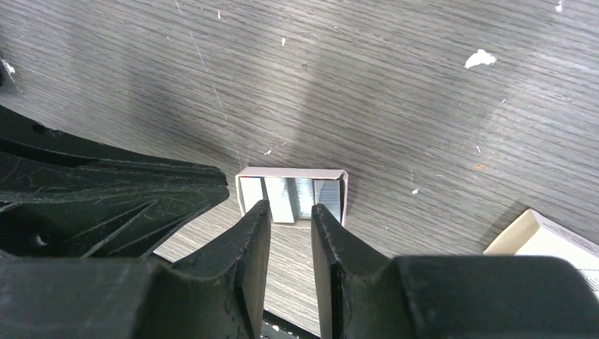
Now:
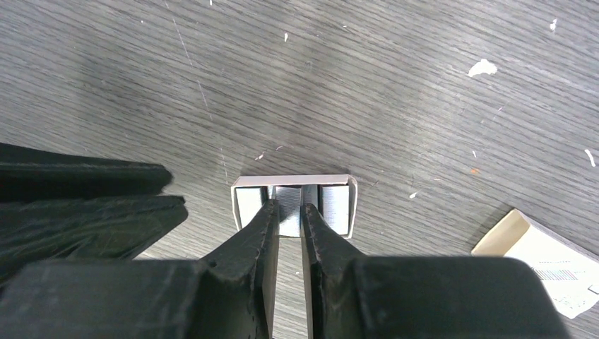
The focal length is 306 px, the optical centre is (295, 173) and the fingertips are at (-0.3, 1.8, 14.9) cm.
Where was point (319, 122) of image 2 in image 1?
[318, 119]
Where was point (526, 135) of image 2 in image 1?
[538, 128]
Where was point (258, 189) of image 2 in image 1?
[259, 179]
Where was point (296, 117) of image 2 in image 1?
[297, 115]
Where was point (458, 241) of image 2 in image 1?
[467, 241]
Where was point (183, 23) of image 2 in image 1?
[198, 36]
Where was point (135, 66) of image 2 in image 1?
[164, 75]
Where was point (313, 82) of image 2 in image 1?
[311, 82]
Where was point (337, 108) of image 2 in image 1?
[334, 105]
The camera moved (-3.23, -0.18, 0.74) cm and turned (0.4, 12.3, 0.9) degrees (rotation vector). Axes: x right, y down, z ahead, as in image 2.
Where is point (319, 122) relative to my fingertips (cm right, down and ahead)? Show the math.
In image 1: (318, 119)
Lens distortion: small
With the camera's turn undone = (318, 119) rotated by (-0.4, -12.3, -0.9) degrees = (251, 121)
Shift in x = 251 - 319 = -68 px
Pixels from centre = 251 - 295 = -44 px
Depth = (focal length · move right - pixels from centre · move ahead) / shift = (306 · (-3.23) - (-44) · 0.74) / (-68) = (-988.38 - (-32.56)) / (-68) = -955.82 / (-68) = 14.1 cm
Right of the camera = (x - centre x) · depth / focal length = (319 - 295) · 14.1 / 306 = 1.1 cm
Down from the camera = (y - centre y) · depth / focal length = (122 - 173) · 14.1 / 306 = -2.4 cm
From the fingertips = (right, down, depth) - fingertips = (1.1, -2.4, 14.1) - (-0.3, 1.8, 14.9) = (1.4, -4.2, -0.8) cm
Between the fingers? no
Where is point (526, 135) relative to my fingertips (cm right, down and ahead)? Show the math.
In image 1: (538, 128)
Lens distortion: small
With the camera's turn undone = (538, 128) rotated by (-0.4, -12.3, -0.9) degrees = (445, 133)
Shift in x = 445 - 526 = -81 px
Pixels from centre = 445 - 295 = 150 px
Depth = (focal length · move right - pixels from centre · move ahead) / shift = (306 · (-3.23) - 150 · 0.74) / (-81) = (-988.38 - 111) / (-81) = -1099.38 / (-81) = 13.6 cm
Right of the camera = (x - centre x) · depth / focal length = (526 - 295) · 13.6 / 306 = 10.3 cm
Down from the camera = (y - centre y) · depth / focal length = (135 - 173) · 13.6 / 306 = -1.7 cm
From the fingertips = (right, down, depth) - fingertips = (10.3, -1.7, 13.6) - (-0.3, 1.8, 14.9) = (10.6, -3.5, -1.3) cm
Between the fingers? no
